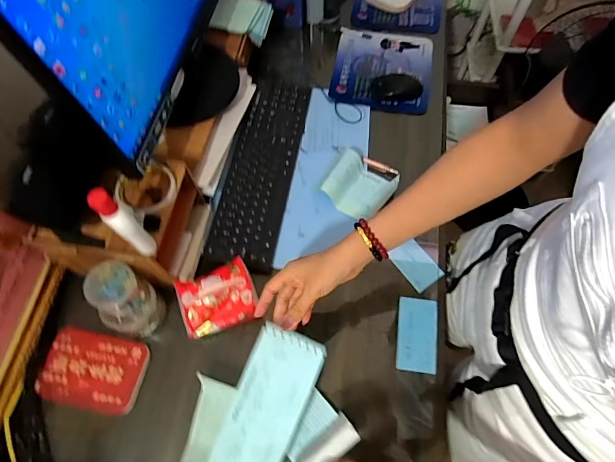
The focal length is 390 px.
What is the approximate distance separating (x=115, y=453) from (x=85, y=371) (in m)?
0.14

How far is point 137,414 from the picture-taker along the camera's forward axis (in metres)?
0.59

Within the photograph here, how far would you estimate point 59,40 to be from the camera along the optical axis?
1.372ft

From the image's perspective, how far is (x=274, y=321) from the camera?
0.55 meters

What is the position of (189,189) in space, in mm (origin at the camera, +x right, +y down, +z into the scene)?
(-207, -74, 682)

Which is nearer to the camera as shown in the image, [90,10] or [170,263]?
[90,10]

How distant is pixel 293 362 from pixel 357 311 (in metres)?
0.37

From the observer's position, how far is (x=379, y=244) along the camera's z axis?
1.569 ft

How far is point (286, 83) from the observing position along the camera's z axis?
110.9cm

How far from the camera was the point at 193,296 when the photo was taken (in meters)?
0.60

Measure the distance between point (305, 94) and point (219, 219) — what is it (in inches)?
13.91

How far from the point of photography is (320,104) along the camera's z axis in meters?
0.85

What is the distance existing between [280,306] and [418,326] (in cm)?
25.4

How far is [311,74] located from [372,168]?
1.529 ft

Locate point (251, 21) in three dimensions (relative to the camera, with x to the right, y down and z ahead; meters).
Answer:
(-0.118, -0.446, 0.826)

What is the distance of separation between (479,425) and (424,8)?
95.2 centimetres

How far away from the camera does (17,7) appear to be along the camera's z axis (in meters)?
0.37

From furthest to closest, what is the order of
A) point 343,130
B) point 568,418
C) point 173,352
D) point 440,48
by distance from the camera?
1. point 440,48
2. point 343,130
3. point 173,352
4. point 568,418

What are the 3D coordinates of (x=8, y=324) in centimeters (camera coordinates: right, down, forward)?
(-46.7, 14.6, 60.4)

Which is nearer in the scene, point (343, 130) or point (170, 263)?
point (170, 263)

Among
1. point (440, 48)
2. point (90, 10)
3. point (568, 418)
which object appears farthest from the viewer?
point (440, 48)

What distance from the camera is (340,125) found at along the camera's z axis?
2.708ft

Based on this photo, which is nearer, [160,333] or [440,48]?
[160,333]
